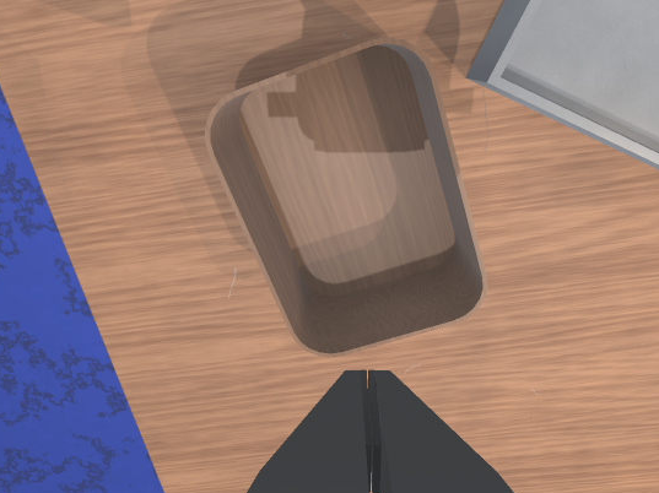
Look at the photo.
farther from camera: the bin at pixel column 351, row 198 than the surface at column 431, row 351? no
For this image, determine the depth of the tray at pixel column 624, row 49. 22.6 cm
The surface at column 513, row 32 or the surface at column 155, row 319: which one is nearer the camera? the surface at column 513, row 32
I'm checking: the surface at column 98, row 302 further than 20 cm from the camera? yes
Q: distance between the tray at pixel column 624, row 49 and the bin at pixel column 351, row 198? 15.8 cm
